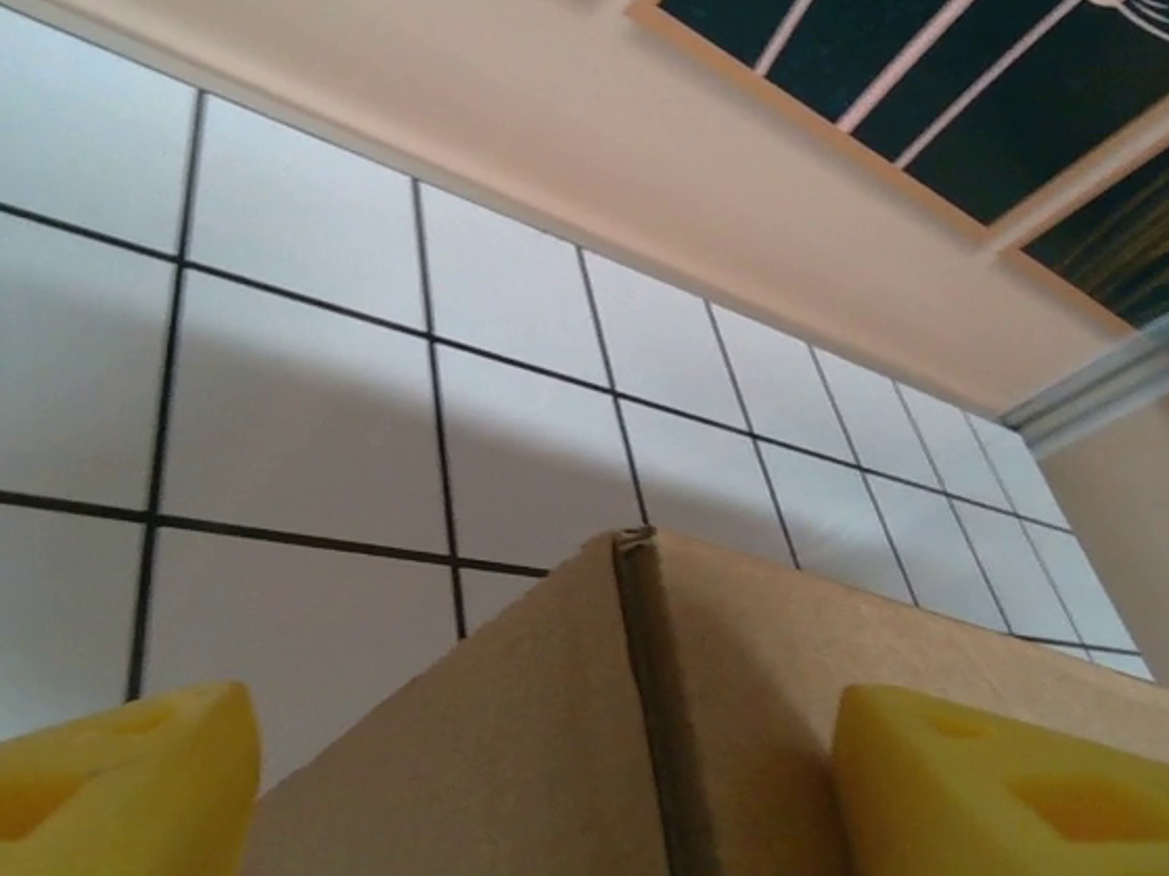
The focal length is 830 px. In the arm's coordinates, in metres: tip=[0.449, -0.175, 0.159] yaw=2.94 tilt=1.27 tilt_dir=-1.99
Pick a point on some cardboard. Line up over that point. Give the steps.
Cardboard: at (787, 649)
Spot straight below the gripper: below the picture
Gap right in the picture ≈ 0.026 m
Gap up in the picture ≈ 0.011 m
Picture right, in the arm's axes = (cos(yaw), sin(yaw)) = (cos(2.94), sin(2.94)) = (-0.980, 0.200)
Picture up, in the arm's axes = (-sin(yaw), cos(yaw)) = (-0.200, -0.980)
Move = gap right × picture right + gap up × picture up = 0.026 × (-0.980, 0.200) + 0.011 × (-0.200, -0.980) = (-0.028, -0.006) m
Target = tip + move = (0.449, -0.175) + (-0.028, -0.006) = (0.421, -0.181) m
Distance to move = √((-0.028)² + (-0.006)²) = 0.029 m
Lined up before the move (within 0.02 m)? 0.029 ≥ 0.02, so no
